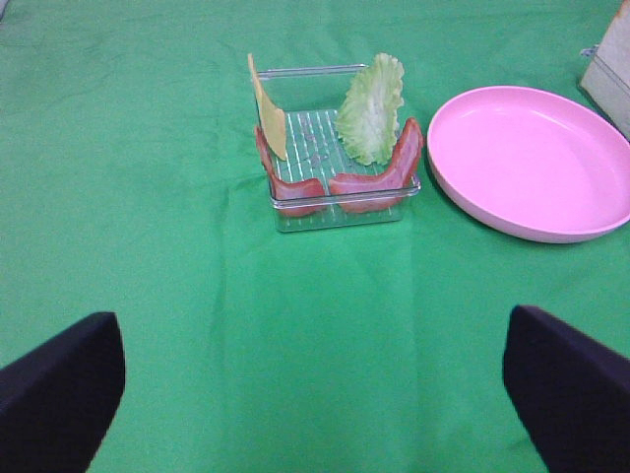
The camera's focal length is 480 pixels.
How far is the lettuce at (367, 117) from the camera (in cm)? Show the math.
Actual span: about 10.9 cm
Opposite edges: (359, 161), (381, 53)
Span in the image = sqrt((381 - 359)^2 + (161 - 53)^2) = 110 px
Distance = focal length * actual span / span in the image = 480 * 10.9 / 110 = 47.6 cm
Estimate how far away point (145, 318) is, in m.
0.388
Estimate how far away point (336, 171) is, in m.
0.500
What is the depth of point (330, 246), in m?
0.441
